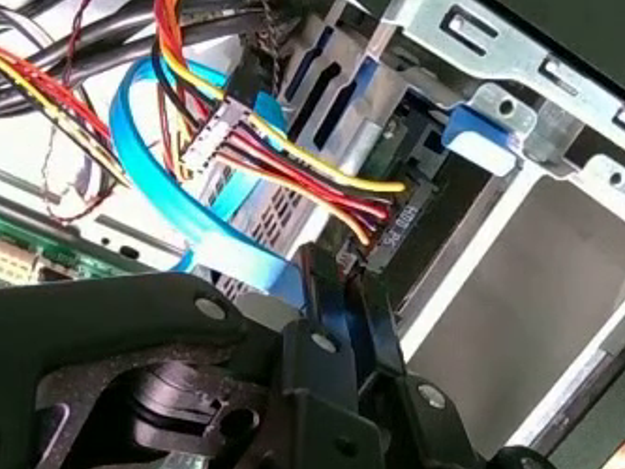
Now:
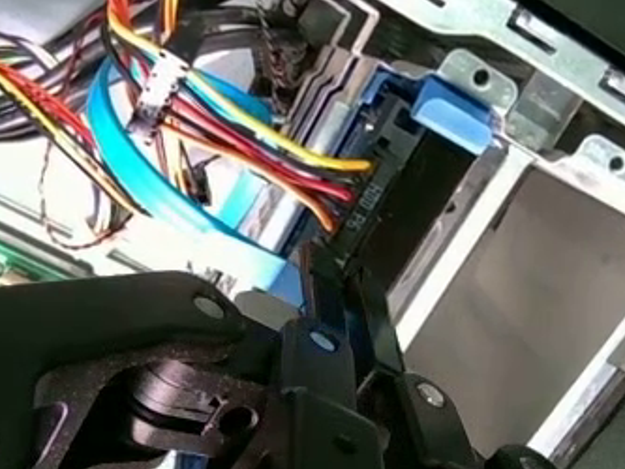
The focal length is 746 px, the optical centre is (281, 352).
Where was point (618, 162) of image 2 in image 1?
[617, 177]
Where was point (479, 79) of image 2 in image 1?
[504, 109]
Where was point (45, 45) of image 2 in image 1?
[24, 9]
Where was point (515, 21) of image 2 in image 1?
[545, 67]
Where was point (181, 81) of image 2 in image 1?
[240, 121]
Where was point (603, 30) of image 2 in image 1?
[622, 78]
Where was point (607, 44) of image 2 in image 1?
[621, 87]
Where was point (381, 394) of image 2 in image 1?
on the gripper
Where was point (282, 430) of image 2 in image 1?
on the gripper
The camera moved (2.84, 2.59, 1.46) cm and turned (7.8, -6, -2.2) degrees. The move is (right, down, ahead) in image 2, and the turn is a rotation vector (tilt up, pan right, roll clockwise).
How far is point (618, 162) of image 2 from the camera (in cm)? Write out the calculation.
In image 1: (617, 177)
Lens distortion: small
With the camera's turn undone = (617, 177) rotated by (-7.8, 6, 2.2) degrees = (712, 290)
Parallax in y = 290 - 162 = 128 px
Pixels from centre = 290 - 352 = -62 px
Depth = (focal length * move down - pixels from centre * move ahead) / parallax = (746 * 2.59 - (-62) * 1.46) / 128 = (1932.14 - (-90.52)) / 128 = 2022.66 / 128 = 15.8 cm
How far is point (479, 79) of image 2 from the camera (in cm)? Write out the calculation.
In image 1: (504, 109)
Lens distortion: small
With the camera's turn undone = (504, 109) rotated by (-7.8, 6, 2.2) degrees = (590, 220)
Parallax in y = 220 - 79 = 141 px
Pixels from centre = 220 - 352 = -132 px
Depth = (focal length * move down - pixels from centre * move ahead) / parallax = (746 * 2.59 - (-132) * 1.46) / 141 = (1932.14 - (-192.72)) / 141 = 2124.86 / 141 = 15.1 cm
